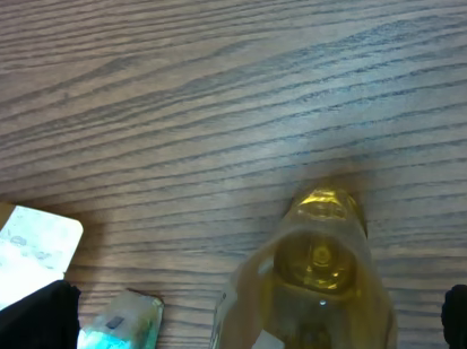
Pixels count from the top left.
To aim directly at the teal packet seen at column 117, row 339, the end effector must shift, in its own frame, down.
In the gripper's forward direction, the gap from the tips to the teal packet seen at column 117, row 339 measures 53 mm.
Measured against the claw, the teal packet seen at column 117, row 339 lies left.
